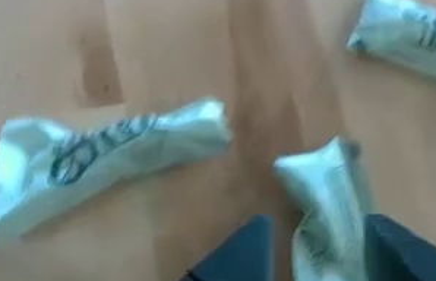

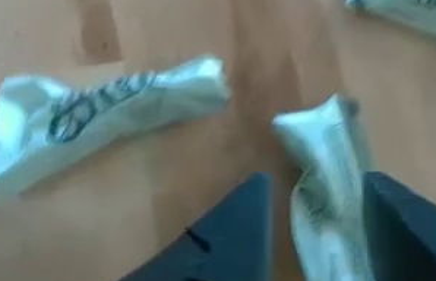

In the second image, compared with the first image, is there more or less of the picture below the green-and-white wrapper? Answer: more
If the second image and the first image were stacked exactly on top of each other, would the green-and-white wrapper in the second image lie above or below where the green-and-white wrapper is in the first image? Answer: above
